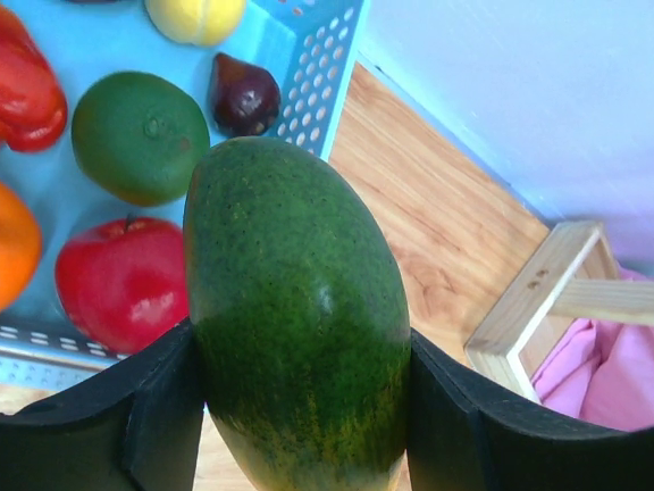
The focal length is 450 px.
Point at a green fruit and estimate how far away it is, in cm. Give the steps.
Position in the image: (140, 134)
Endpoints: (109, 192), (166, 81)
Span in pixels = √((166 - 109)² + (192 - 81)²) = 125 px
Actual span ≈ 7.1 cm
Distance = focal length · actual span / span in pixels = 450 · 7.1 / 125 = 25.6 cm
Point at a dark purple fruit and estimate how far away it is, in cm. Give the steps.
Position in the image: (243, 97)
Endpoints: (213, 94), (279, 97)
Span in pixels = √((279 - 213)² + (97 - 94)²) = 66 px
Actual span ≈ 4.3 cm
Distance = focal length · actual span / span in pixels = 450 · 4.3 / 66 = 29.3 cm
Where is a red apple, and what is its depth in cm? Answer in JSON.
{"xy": [126, 279], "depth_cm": 22.5}
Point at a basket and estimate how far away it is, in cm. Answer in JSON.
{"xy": [329, 68], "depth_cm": 29.2}
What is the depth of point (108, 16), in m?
0.277
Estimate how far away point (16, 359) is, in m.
0.189
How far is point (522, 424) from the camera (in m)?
0.070
